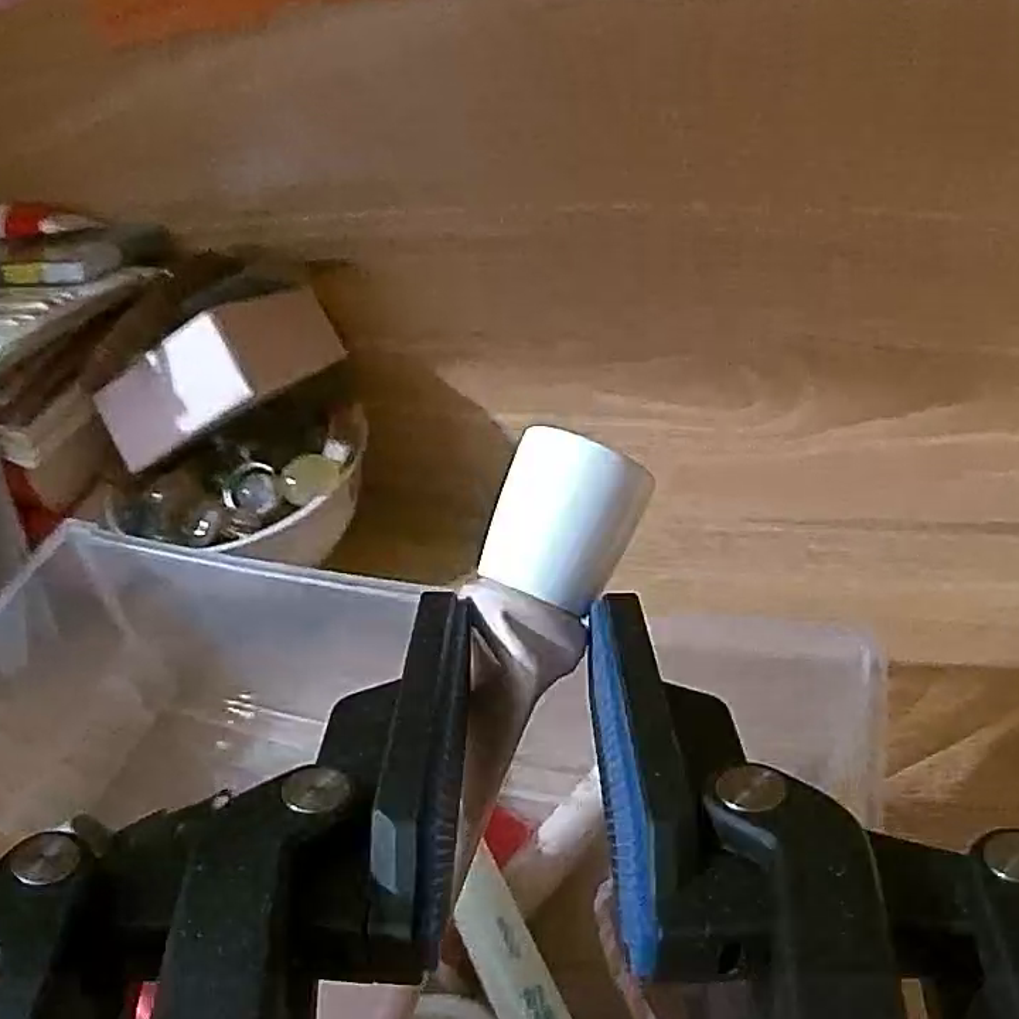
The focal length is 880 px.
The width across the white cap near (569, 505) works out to 0.020 metres.
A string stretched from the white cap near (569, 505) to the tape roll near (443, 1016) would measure 0.138 metres.
